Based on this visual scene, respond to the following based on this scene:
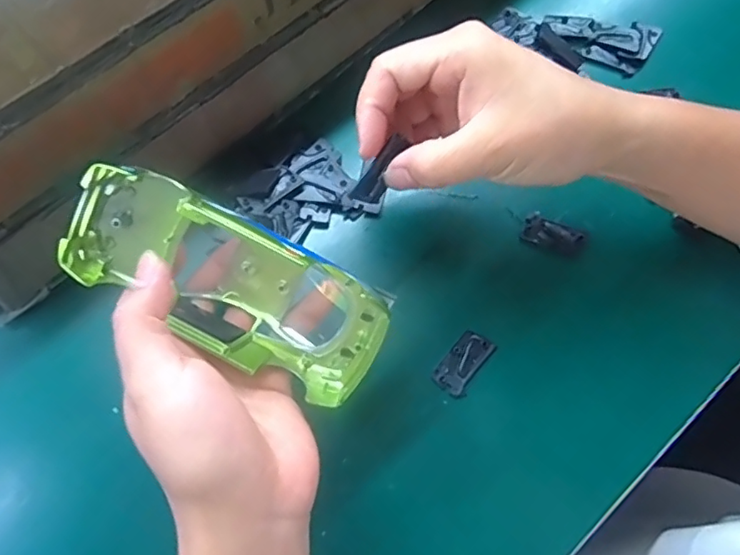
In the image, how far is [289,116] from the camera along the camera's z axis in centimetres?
32.6

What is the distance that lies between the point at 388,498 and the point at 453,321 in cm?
9.2

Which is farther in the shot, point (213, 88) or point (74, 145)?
point (213, 88)

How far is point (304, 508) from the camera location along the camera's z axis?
21.3 centimetres

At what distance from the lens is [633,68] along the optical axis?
34.7 centimetres

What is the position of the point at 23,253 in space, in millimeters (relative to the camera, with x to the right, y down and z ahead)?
(-167, -12, 269)

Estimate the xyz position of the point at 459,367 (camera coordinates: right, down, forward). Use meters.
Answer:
(0.045, 0.045, 0.294)

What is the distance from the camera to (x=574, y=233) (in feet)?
1.039

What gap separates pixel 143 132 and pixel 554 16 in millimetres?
259

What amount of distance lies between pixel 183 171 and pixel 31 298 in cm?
10.2

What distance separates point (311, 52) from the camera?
314 mm

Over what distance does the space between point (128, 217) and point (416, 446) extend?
0.171 metres

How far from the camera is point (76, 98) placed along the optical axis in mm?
229

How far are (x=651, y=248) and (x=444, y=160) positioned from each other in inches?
6.00

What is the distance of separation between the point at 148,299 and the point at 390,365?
0.131m

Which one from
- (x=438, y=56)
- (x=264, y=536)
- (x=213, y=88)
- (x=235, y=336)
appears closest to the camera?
(x=264, y=536)

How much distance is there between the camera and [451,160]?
229mm

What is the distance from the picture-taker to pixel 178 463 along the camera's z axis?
0.183 m

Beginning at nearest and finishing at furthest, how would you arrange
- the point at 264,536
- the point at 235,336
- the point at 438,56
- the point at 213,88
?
the point at 264,536 → the point at 438,56 → the point at 235,336 → the point at 213,88

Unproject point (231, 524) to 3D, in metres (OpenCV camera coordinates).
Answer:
(-0.045, 0.080, 0.189)

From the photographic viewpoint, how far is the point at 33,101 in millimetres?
219

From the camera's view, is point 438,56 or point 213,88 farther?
point 213,88

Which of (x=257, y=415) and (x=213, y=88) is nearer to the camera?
(x=257, y=415)
